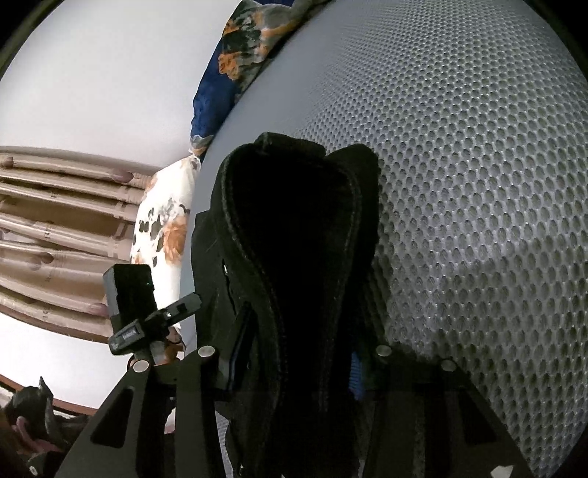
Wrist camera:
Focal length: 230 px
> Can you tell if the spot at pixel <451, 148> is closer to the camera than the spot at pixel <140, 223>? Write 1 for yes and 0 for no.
1
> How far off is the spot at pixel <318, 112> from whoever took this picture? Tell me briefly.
About 16.5 cm from the camera.
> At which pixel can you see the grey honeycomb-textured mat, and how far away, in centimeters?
<478, 184>, 6.4 cm
